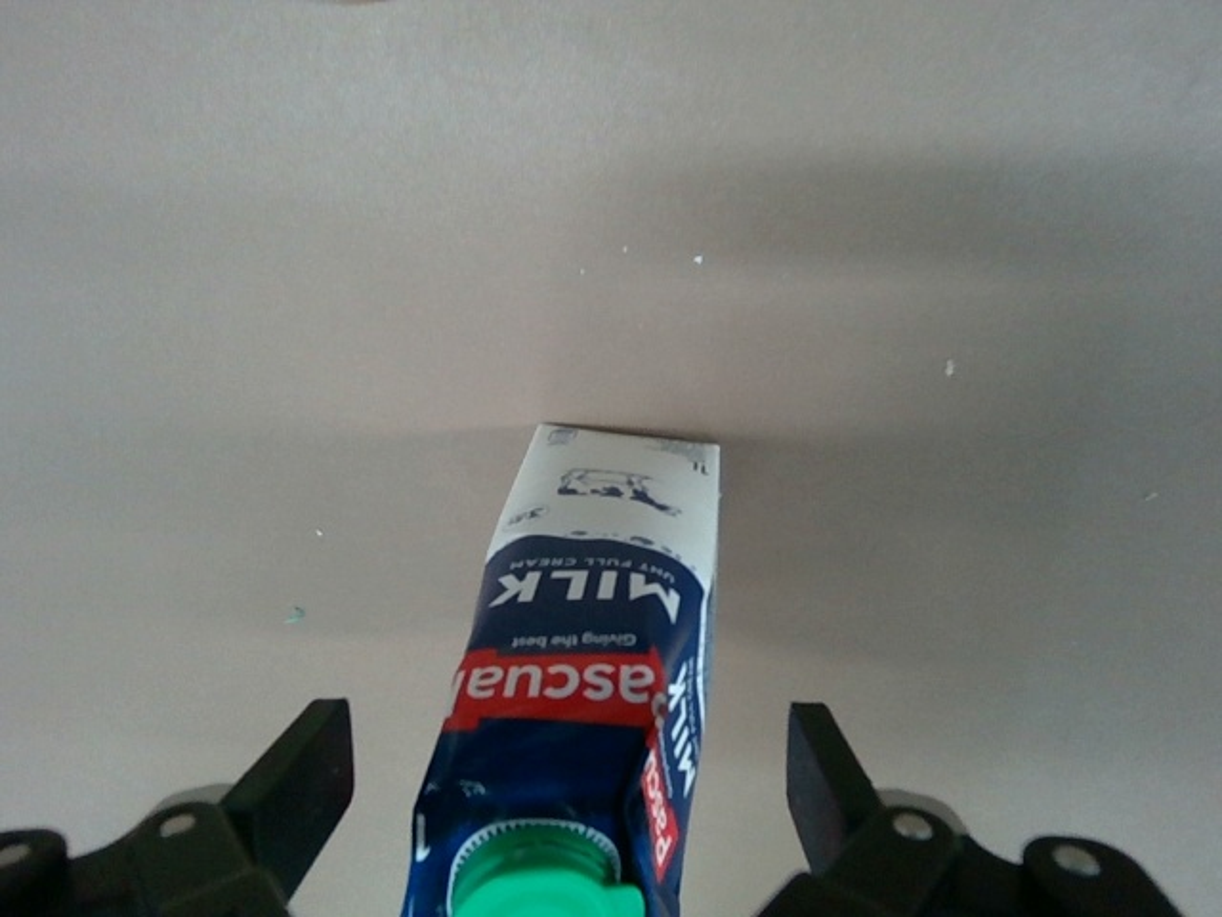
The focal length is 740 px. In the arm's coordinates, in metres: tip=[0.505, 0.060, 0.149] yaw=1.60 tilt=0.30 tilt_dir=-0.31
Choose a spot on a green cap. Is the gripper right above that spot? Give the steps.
Green cap: pixel (531, 870)
Where the gripper would land: (570, 746)
Offset right in the picture ≈ -0.001 m
Offset up in the picture ≈ 0.005 m, ignoring height (the point only appears below the landing spot because of the viewpoint)
Picture right, in the arm's axes = (cos(yaw), sin(yaw)) = (cos(1.60), sin(1.60)) = (-0.029, 1.000)
Picture up, in the arm's axes = (-sin(yaw), cos(yaw)) = (-1.000, -0.029)
Move = offset right × picture right + offset up × picture up = -0.001 × (-0.029, 1.000) + 0.005 × (-1.000, -0.029) = (-0.005, -0.001) m
Target = tip + move = (0.505, 0.060) + (-0.005, -0.001) = (0.500, 0.059) m
Length of the move = √((-0.005)² + (-0.001)²) = 0.005 m
Lined up (within 0.02 m)? 0.005 < 0.02, so yes
